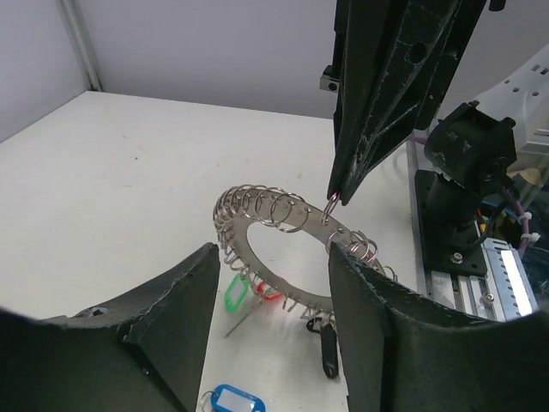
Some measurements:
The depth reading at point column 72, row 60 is 73.1 cm.
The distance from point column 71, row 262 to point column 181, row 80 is 49.9 cm.
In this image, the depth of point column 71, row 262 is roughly 39.4 cm.
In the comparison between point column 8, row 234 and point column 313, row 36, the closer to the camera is point column 8, row 234.
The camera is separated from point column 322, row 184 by 50.8 cm.
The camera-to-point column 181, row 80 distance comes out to 74.8 cm.
